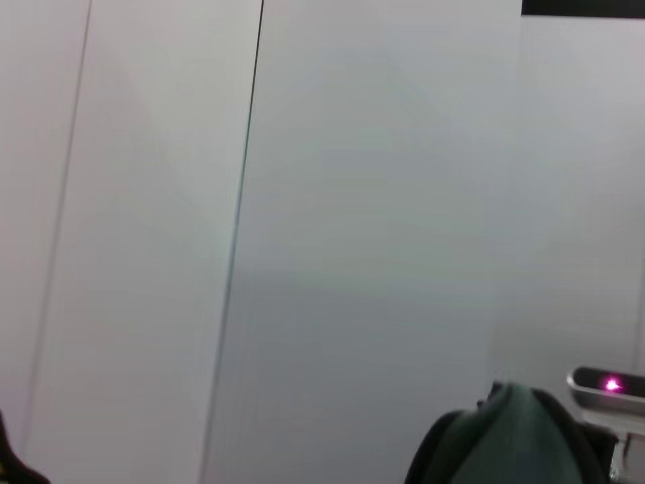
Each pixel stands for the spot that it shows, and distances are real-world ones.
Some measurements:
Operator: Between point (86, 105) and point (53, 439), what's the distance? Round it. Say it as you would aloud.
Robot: Twelve inches
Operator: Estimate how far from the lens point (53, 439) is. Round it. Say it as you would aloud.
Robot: Twenty-two inches
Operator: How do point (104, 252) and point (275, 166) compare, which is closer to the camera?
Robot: Point (104, 252)
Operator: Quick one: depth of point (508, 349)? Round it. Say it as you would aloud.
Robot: Thirty-three inches
